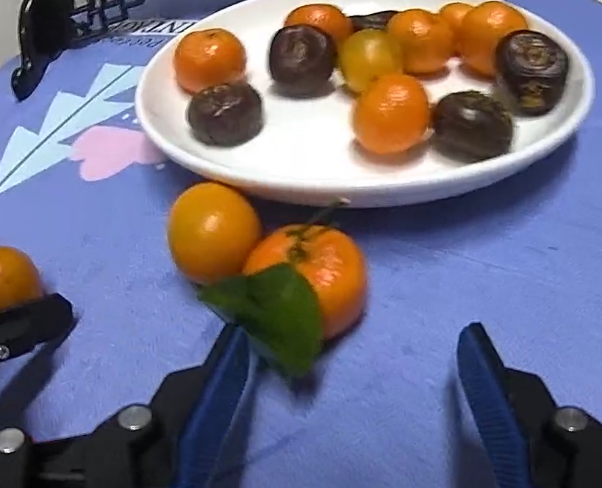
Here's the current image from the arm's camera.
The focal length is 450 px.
What distance separates pixel [403, 308] from the camera? (Unit: inches) Digits only.
Answer: 6.2
What's the extra depth of pixel [290, 251] beyond pixel [223, 369]? (Unit: inches) Digits only.
Answer: 1.6
Which one is more distant from the lens: pixel [527, 92] or pixel [489, 427]?
Answer: pixel [527, 92]
Pixel [158, 133] from pixel [489, 427], distance? (Unit: inches) Digits only.
Answer: 6.9
How far is pixel [290, 251] located from pixel [142, 114]? (Unit: inches) Digits only.
Answer: 4.6
please estimate depth for pixel [142, 114]
(Unit: inches) Digits only.
Answer: 8.0
